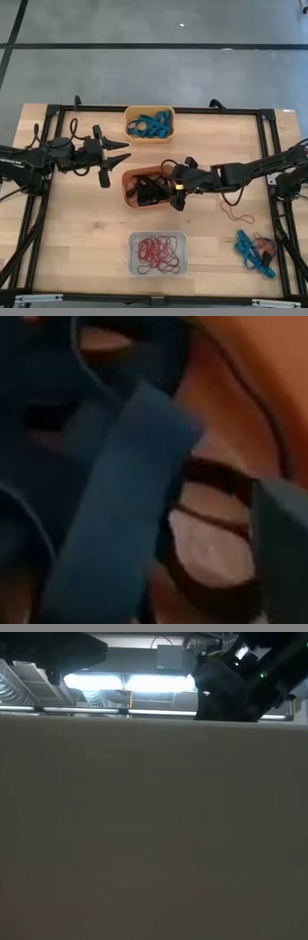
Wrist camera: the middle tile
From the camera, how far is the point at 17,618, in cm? 19.9
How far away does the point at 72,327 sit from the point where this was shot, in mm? 199
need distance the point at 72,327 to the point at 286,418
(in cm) 6.9
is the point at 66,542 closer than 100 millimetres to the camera Nope.
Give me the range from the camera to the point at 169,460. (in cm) 16.9
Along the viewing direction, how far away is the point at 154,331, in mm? 214
